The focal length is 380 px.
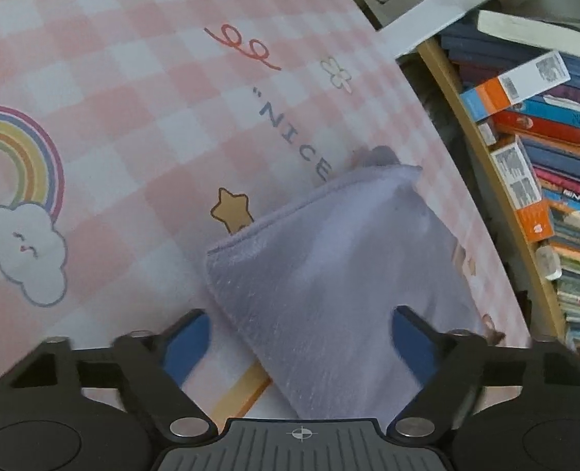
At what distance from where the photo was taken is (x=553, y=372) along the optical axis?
0.241 feet

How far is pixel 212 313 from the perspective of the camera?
17.0 cm

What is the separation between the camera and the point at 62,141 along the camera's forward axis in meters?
0.142

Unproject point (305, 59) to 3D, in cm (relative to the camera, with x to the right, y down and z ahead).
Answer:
(1.2, -14.2, 28.9)

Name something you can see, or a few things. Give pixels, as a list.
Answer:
- folded lavender cloth (344, 279)

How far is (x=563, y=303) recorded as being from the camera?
52.2 cm

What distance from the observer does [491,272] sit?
421 mm

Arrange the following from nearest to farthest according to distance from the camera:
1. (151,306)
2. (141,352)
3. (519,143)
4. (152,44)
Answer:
1. (141,352)
2. (151,306)
3. (152,44)
4. (519,143)

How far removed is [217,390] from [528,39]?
17.38 inches

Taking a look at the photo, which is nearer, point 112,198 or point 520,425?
point 520,425

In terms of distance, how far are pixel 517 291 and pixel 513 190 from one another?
392 millimetres

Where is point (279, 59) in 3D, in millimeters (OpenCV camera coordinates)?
(-9, -130, 264)

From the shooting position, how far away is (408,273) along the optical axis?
24.5cm

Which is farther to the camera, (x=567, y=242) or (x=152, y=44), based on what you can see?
(x=567, y=242)

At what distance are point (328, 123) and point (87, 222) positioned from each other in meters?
0.192

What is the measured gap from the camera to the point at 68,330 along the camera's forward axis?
125 mm

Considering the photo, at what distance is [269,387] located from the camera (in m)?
0.177

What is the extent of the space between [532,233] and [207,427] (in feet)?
1.732
